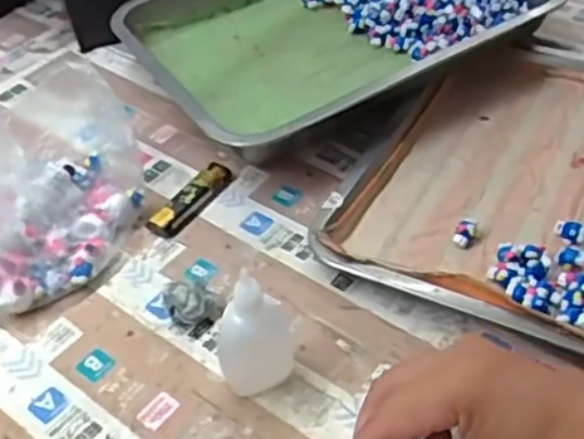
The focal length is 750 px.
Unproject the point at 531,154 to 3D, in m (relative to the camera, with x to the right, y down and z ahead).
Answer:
(0.185, -0.050, 0.574)

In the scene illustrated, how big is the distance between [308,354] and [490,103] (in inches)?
11.22

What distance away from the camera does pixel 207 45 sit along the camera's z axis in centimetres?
68.6

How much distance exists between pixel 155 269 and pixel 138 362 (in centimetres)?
7.8

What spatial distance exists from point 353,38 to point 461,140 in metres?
0.151

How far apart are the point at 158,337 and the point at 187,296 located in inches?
1.26

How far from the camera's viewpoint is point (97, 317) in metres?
0.494

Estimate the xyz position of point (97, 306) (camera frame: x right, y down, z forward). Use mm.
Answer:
(-131, 58, 502)

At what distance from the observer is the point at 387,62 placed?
2.086ft

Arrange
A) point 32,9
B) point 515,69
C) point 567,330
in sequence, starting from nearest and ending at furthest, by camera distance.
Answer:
point 567,330 → point 515,69 → point 32,9

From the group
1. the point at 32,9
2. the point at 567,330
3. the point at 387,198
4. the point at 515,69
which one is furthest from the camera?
the point at 32,9

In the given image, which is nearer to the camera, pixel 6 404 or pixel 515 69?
pixel 6 404

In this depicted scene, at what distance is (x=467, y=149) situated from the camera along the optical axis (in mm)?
586

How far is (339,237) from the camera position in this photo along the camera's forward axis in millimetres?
529

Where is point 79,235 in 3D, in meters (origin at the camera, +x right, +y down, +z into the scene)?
(-0.150, 0.011, 0.529)

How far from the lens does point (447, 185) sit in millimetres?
558

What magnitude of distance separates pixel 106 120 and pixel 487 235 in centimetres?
28.7

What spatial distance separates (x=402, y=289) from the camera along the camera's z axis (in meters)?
0.478

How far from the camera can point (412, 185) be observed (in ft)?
1.834

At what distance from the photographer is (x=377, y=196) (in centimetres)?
55.6

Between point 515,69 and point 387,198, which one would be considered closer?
point 387,198

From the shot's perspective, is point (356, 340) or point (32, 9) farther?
point (32, 9)

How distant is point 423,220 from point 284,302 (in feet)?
0.399
